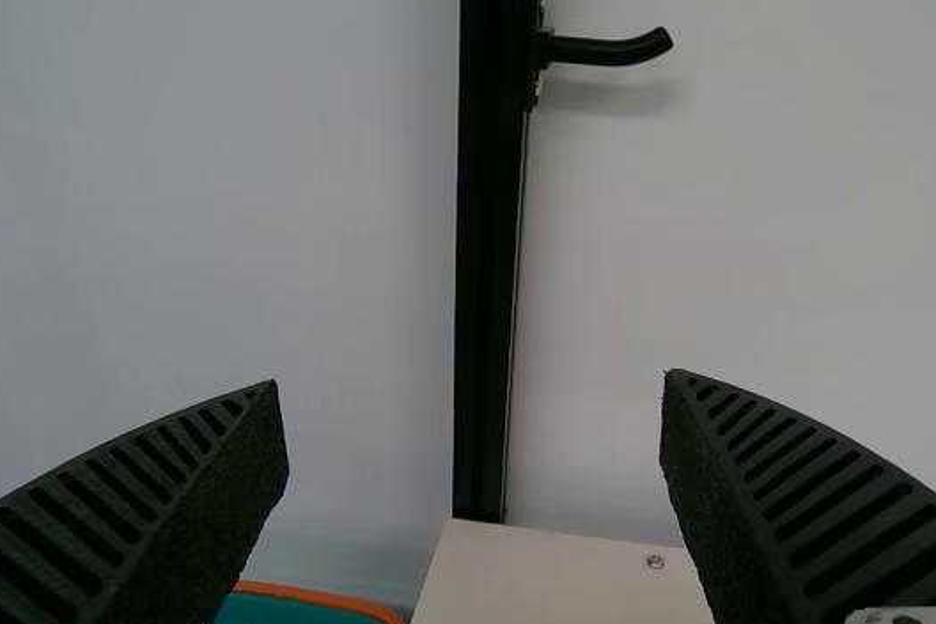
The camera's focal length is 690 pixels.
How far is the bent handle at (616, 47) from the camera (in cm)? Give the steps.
Actual size: about 7.8 cm
Endpoints: (539, 50), (672, 46)
Apparent size = sqrt((672 - 539)^2 + (50 - 46)^2) = 133 px
Distance from the camera = focal length * actual size / apparent size = 690 * 7.8 / 133 = 40.5 cm
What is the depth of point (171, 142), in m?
0.481
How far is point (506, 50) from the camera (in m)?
0.398
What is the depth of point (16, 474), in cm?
64.7
